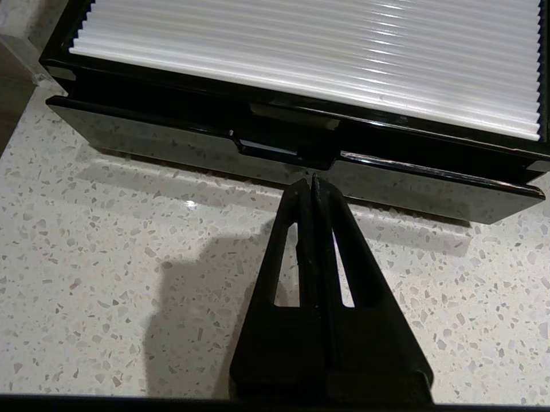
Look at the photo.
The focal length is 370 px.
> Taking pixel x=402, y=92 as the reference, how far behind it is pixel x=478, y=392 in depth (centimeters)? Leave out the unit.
2.6
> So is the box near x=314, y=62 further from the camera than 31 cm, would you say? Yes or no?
No.
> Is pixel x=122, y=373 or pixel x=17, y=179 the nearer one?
pixel x=122, y=373
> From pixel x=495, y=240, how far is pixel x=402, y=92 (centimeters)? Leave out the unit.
10.7
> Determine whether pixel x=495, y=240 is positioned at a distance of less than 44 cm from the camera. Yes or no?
Yes.
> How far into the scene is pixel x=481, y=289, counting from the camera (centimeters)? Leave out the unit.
19.3
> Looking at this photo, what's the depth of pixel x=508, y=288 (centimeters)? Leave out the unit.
19.4
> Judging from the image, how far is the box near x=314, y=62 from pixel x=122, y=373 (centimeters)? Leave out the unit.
16.9
